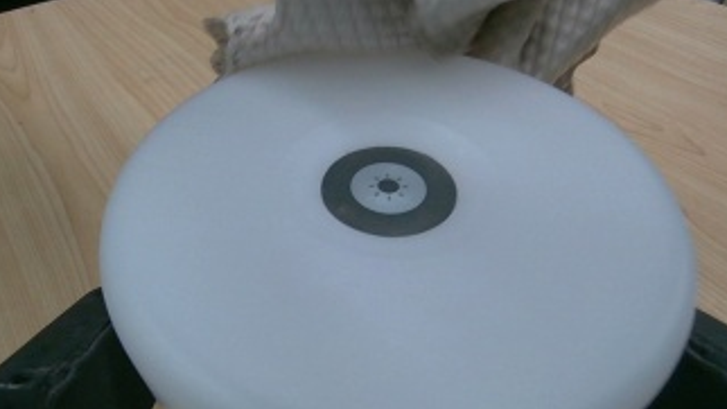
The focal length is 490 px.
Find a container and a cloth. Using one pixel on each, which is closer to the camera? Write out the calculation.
Container: pixel (391, 310), depth ≈ 6.0 cm
Cloth: pixel (391, 23), depth ≈ 8.6 cm
Compare the depths: 6.0 < 8.6
Closer: container
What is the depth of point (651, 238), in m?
0.067
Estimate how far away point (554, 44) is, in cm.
9.2
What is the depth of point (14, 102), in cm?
30.3
